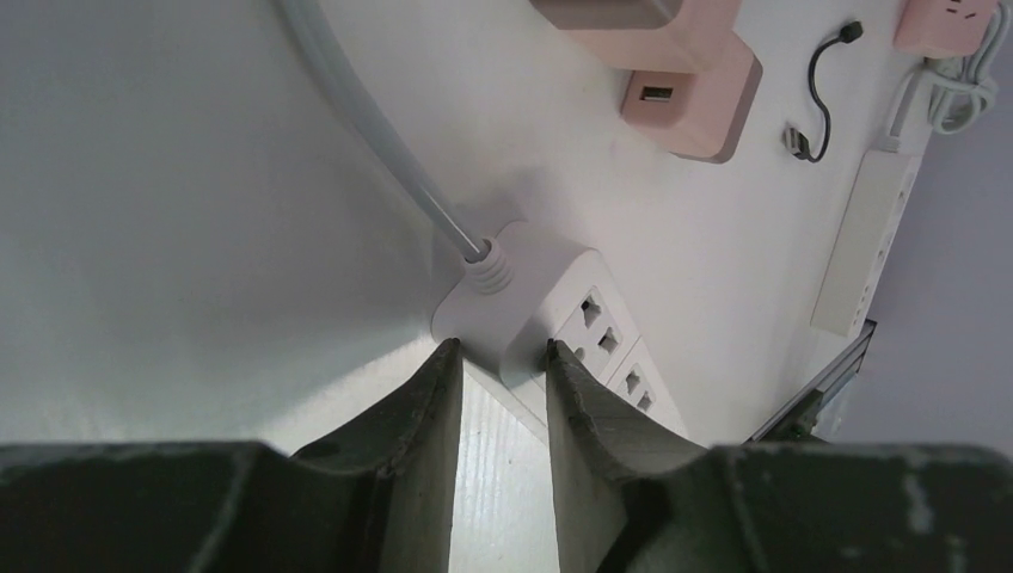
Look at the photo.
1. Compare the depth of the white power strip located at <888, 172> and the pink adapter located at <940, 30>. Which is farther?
white power strip
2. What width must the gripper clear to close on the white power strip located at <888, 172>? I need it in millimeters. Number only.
45
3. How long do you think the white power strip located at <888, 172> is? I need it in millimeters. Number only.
157
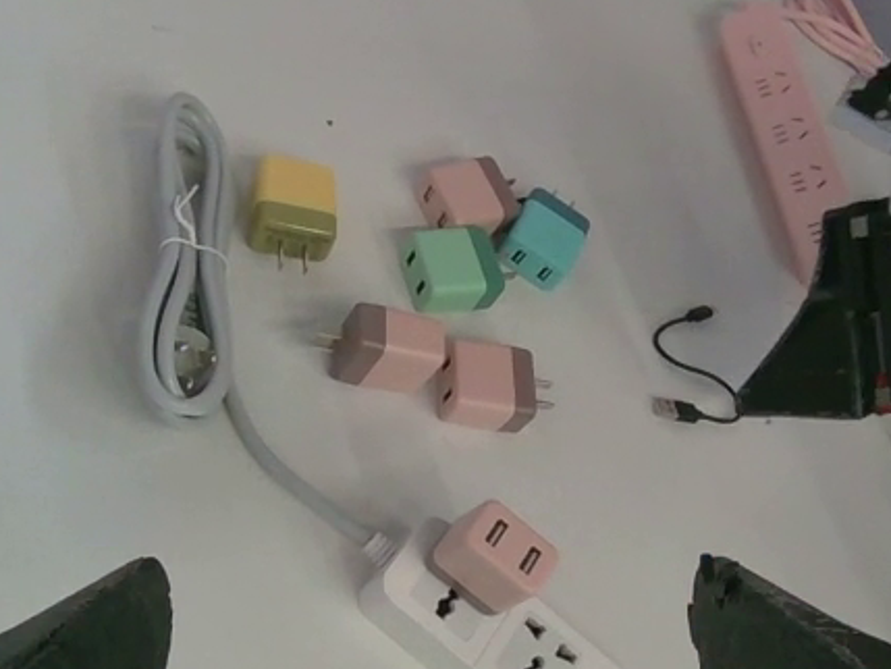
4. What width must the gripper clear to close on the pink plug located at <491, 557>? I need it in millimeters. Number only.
43
